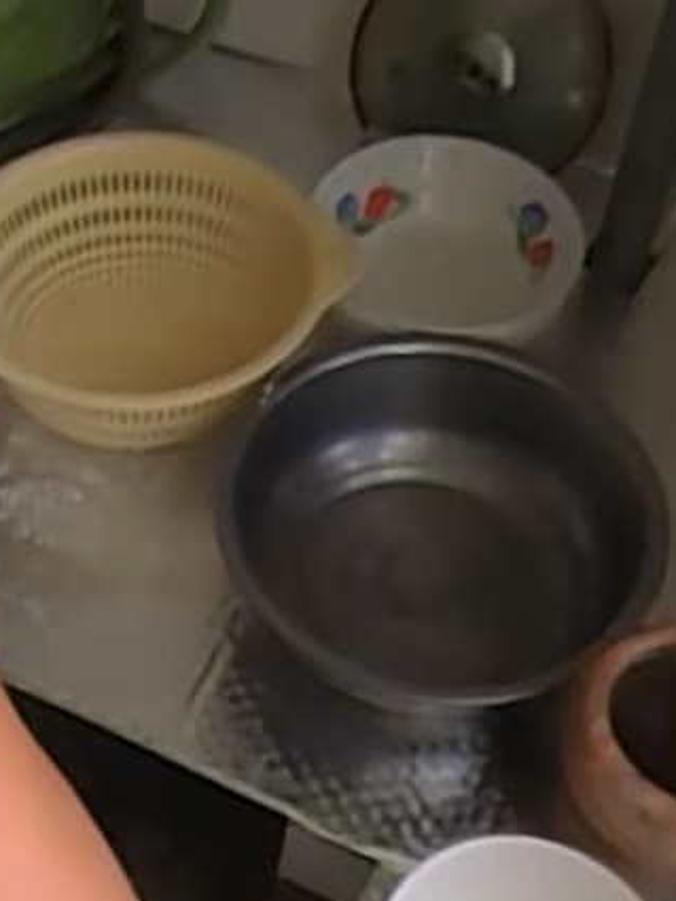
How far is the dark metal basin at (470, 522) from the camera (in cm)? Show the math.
Edges: (218, 522), (669, 522)
Real size: about 23.1 cm
Size in the image = 669 - 218 = 451 px
Focal length: about 1440 px
Depth = focal length * real size / size in the image = 1440 * 23.1 / 451 = 73.8 cm
